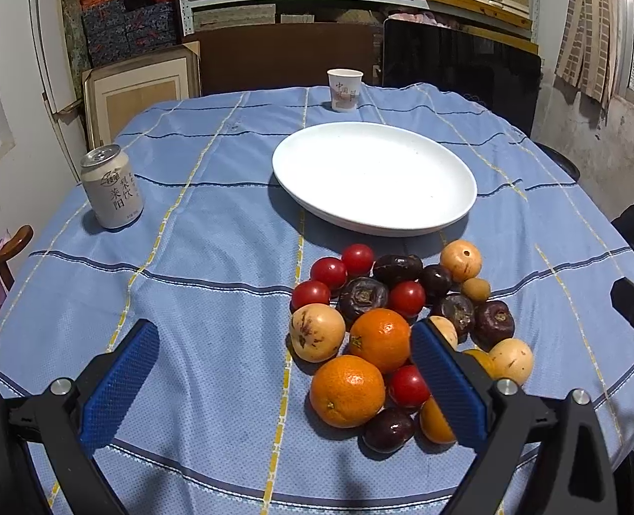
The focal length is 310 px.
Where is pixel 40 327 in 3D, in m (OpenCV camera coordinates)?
(-0.266, 0.076, 0.203)

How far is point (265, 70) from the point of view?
1.214m

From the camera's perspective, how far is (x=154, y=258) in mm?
283

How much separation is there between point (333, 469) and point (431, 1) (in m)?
1.723

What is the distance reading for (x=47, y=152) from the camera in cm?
94.7

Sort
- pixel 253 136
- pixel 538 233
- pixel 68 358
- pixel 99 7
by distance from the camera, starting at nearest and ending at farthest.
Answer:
pixel 68 358 → pixel 538 233 → pixel 253 136 → pixel 99 7

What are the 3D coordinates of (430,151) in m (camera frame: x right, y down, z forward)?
(0.172, -0.154, 0.417)

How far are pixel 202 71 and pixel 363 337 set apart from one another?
1.449 meters

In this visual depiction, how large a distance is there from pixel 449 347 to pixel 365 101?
0.655 metres

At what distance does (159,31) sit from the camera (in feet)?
3.466

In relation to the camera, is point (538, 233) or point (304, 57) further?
point (304, 57)

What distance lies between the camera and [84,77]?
101.7 cm

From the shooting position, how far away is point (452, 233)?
0.328 meters

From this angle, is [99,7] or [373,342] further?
[99,7]

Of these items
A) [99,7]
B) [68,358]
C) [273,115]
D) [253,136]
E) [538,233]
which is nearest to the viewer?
[68,358]

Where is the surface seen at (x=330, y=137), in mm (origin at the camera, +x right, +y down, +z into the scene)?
(23, -177, 432)

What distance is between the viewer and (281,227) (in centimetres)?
32.1

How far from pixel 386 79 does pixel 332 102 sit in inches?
34.81

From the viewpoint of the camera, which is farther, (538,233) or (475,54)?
(475,54)

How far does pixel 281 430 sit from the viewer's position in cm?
18.1

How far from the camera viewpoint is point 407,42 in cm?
110.5

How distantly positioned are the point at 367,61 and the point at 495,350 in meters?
1.435

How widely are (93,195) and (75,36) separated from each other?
1557 mm
